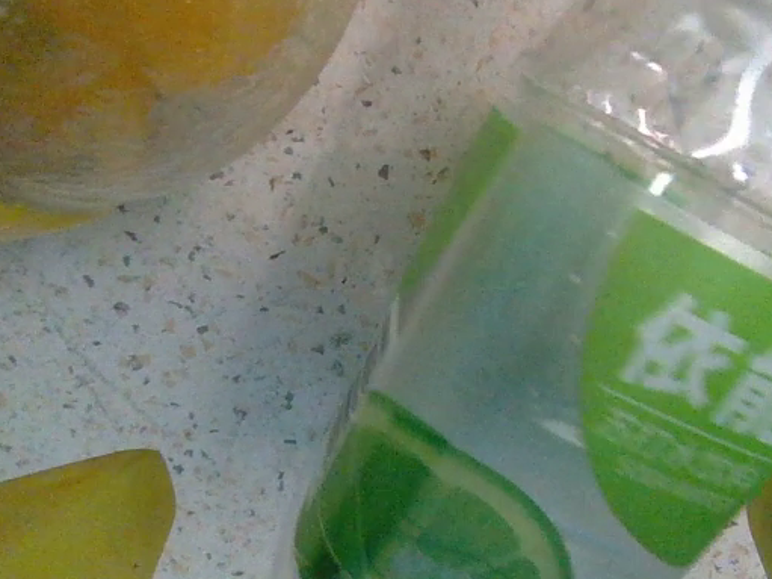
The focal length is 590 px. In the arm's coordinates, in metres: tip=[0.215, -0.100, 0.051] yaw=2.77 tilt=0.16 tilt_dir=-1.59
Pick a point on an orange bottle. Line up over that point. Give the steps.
Orange bottle: at (147, 43)
Going straight down, the gripper lands at: (458, 484)
Gap right in the picture ≈ -0.037 m
Gap up in the picture ≈ 0.066 m
Picture right, in the arm's axes = (cos(yaw), sin(yaw)) = (cos(2.77), sin(2.77)) = (-0.932, 0.363)
Picture up, in the arm's axes = (-sin(yaw), cos(yaw)) = (-0.363, -0.932)
Move = gap right × picture right + gap up × picture up = -0.037 × (-0.932, 0.363) + 0.066 × (-0.363, -0.932) = (0.011, -0.075) m
Goal = tip + move = (0.215, -0.100) + (0.011, -0.075) = (0.226, -0.175) m
Distance to move = √(0.011² + (-0.075)²) = 0.076 m
Lined up to begin with (within 0.02 m)? 0.076 ≥ 0.02, so no
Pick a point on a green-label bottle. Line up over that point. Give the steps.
Green-label bottle: at (571, 421)
Going straight down, the gripper lands at: (458, 484)
Gap right in the picture ≈ 0.014 m
Gap up in the picture ≈ 0.024 m
Picture right, in the arm's axes = (cos(yaw), sin(yaw)) = (cos(2.77), sin(2.77)) = (-0.932, 0.363)
Picture up, in the arm's axes = (-sin(yaw), cos(yaw)) = (-0.363, -0.932)
Move = gap right × picture right + gap up × picture up = 0.014 × (-0.932, 0.363) + 0.024 × (-0.363, -0.932) = (-0.022, -0.017) m
Goal = tip + move = (0.215, -0.100) + (-0.022, -0.017) = (0.193, -0.117) m
Distance to move = √((-0.022)² + (-0.017)²) = 0.028 m
Lined up to begin with (within 0.02 m)? 0.028 ≥ 0.02, so no
